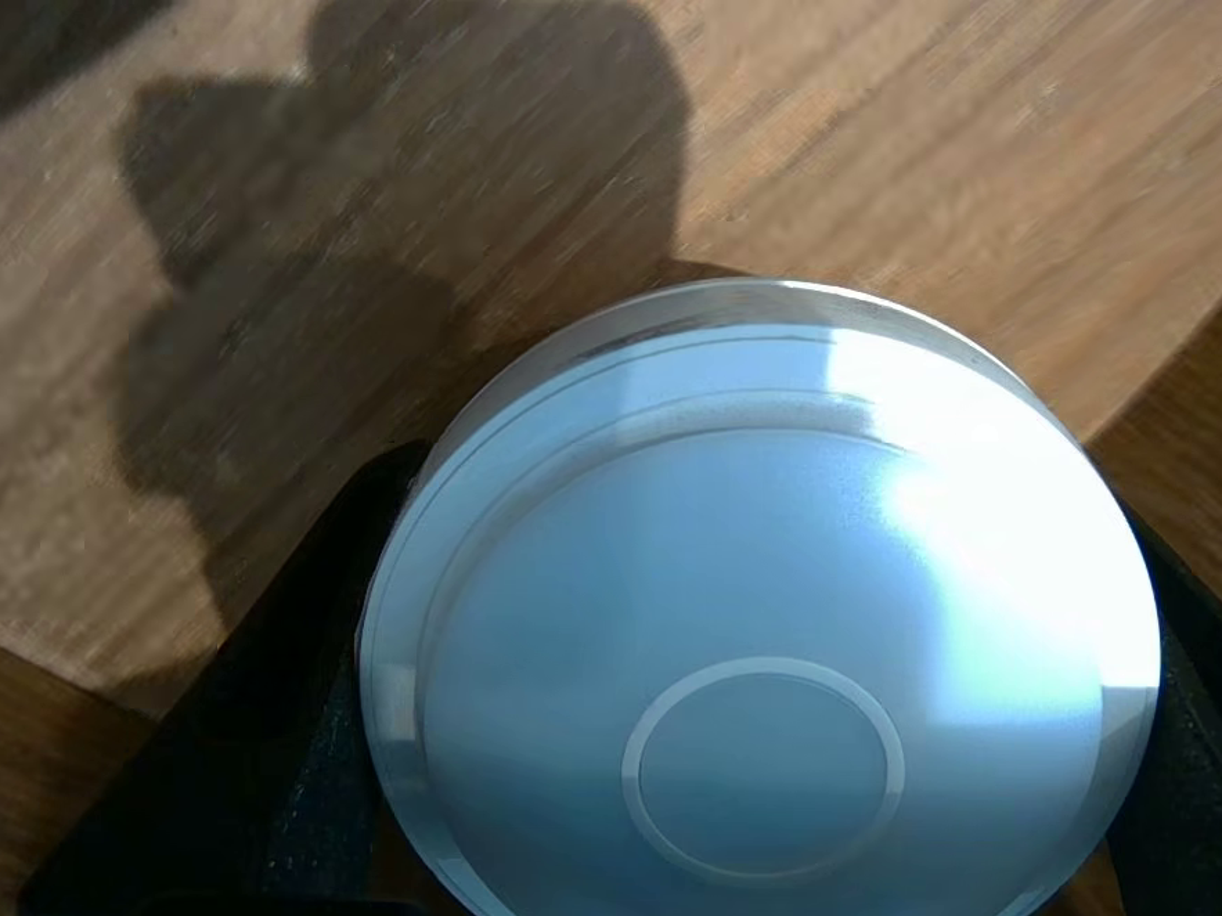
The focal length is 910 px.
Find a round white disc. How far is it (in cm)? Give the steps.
Pixel: (756, 648)
Edges: (359, 629), (1161, 639)
Span in pixels = sqrt((1161 - 359)^2 + (639 - 629)^2) = 802 px
Real span ≈ 7.4 cm
Distance from the camera = focal length * real span / span in pixels = 910 * 7.4 / 802 = 8.4 cm
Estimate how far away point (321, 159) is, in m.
0.12
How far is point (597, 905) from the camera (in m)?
0.09
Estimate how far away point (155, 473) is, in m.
0.13
